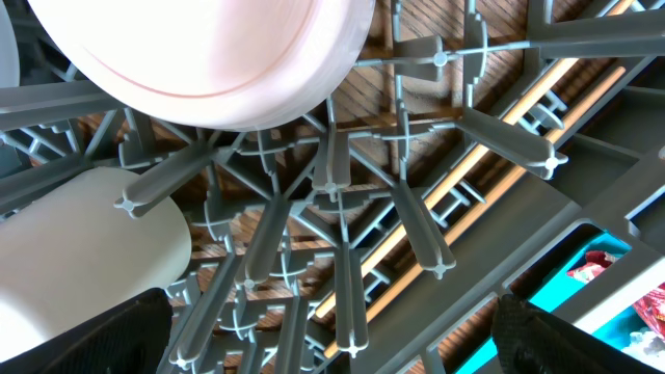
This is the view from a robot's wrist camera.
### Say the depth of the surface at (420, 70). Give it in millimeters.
About 167 millimeters.

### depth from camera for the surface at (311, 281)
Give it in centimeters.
About 23.7 centimeters.

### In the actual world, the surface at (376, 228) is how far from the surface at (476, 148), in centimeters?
Just about 7.3 centimeters.

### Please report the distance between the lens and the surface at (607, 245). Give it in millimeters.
Close to 213 millimeters.

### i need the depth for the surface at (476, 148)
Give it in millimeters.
Maybe 183 millimeters.

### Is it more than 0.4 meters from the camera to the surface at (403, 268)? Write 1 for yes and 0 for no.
0

